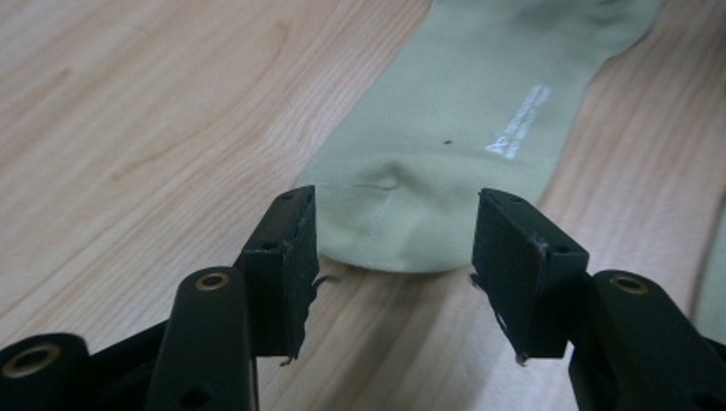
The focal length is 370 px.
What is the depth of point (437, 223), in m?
0.12
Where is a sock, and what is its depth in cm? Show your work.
Pixel: (454, 129)
Edges: (398, 55), (550, 172)
Size in the image = √((550 − 398)² + (172 − 55)²) = 192 px
Real size ≈ 8.0 cm
Depth = focal length × real size / size in the image = 370 × 8.0 / 192 = 15.4 cm
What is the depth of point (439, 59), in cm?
16.2
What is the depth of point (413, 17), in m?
0.17
